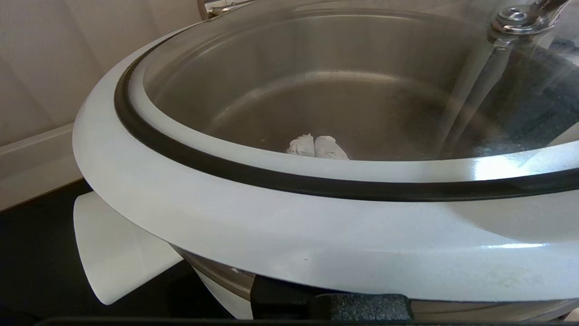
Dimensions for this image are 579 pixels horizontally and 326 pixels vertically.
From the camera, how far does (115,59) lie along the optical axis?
339 mm

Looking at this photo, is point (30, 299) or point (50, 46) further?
point (50, 46)

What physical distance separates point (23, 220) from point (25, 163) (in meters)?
0.081

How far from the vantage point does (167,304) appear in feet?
0.714

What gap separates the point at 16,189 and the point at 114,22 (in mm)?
218

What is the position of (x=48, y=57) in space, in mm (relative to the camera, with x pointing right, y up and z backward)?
(-254, 115, -306)

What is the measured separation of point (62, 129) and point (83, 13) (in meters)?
0.132

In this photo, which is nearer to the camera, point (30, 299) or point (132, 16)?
point (30, 299)

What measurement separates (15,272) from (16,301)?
0.031 meters

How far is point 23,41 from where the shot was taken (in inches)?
11.38

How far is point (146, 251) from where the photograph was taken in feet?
0.518

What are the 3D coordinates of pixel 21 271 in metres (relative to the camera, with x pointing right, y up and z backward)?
(-0.226, -0.088, -0.245)

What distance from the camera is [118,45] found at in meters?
0.334

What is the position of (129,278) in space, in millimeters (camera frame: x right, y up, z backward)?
(-85, -59, -155)

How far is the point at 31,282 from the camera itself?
0.778 ft

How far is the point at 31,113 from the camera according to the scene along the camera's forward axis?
1.056 ft

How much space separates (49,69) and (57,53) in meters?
0.019

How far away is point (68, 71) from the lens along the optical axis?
32.1 cm

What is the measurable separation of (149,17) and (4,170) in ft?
0.767

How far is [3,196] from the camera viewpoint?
1.072ft
